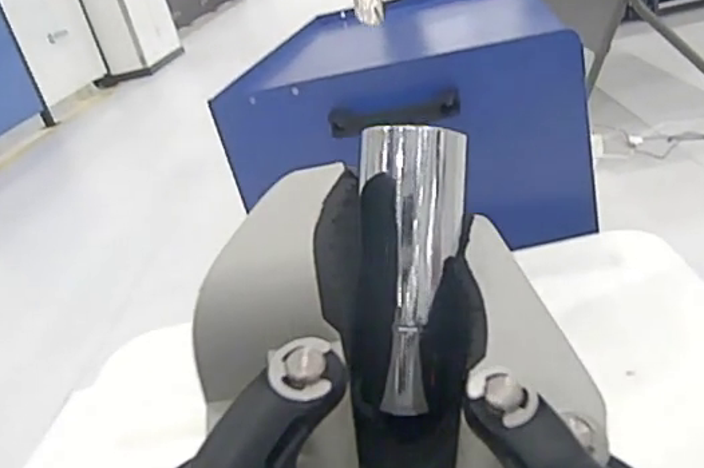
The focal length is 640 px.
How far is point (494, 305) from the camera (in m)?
0.103
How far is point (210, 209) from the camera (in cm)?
276.6
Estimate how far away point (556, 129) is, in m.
0.692
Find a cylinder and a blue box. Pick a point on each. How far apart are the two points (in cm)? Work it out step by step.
Cylinder: at (423, 162), depth ≈ 11.4 cm
Blue box: at (477, 59), depth ≈ 66.4 cm
Difference in the image plane ≈ 18.1 cm
Depth difference = 66.4 − 11.4 = 55.0 cm
Straight-line distance = √(difference in the image plane² + depth difference²) = √(18.1² + 55.0²) = 57.9 cm
